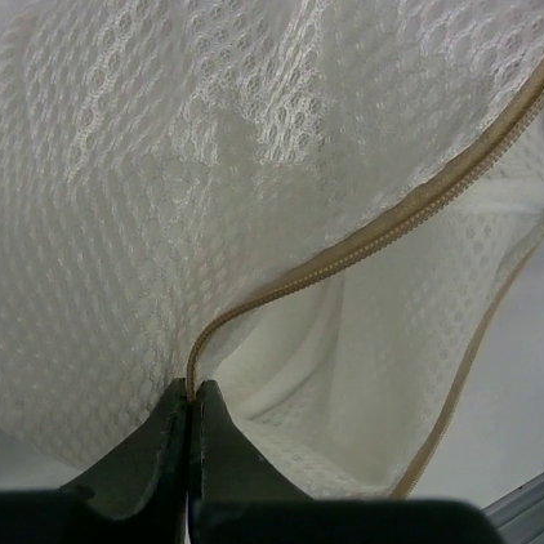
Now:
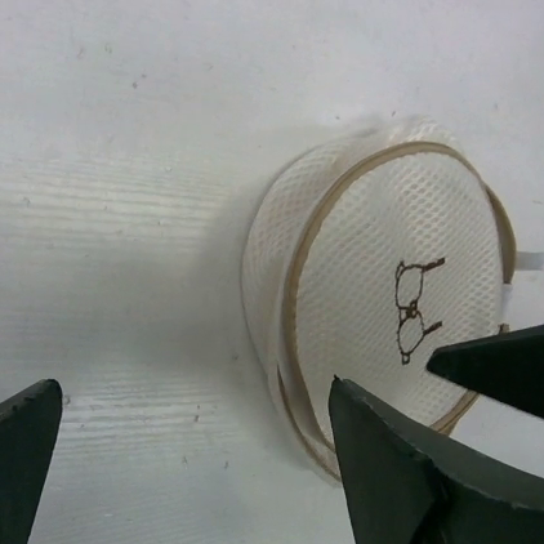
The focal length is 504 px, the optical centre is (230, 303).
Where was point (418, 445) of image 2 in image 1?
on the gripper
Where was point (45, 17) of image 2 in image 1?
out of view
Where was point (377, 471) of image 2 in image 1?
on the gripper
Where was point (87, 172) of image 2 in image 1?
out of view
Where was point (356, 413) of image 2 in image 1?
on the gripper
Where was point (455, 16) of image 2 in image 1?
out of view
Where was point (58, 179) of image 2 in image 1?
out of view
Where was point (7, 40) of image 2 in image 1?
out of view
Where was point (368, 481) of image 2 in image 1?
on the gripper
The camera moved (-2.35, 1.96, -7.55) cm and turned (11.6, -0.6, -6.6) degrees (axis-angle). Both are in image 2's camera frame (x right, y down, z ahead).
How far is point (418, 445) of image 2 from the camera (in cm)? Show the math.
In image 1: it moves with the camera, so can't triangulate
Estimated depth: about 9.4 cm
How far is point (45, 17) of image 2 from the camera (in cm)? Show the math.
In image 1: out of view, so can't triangulate
Estimated depth: about 20.5 cm
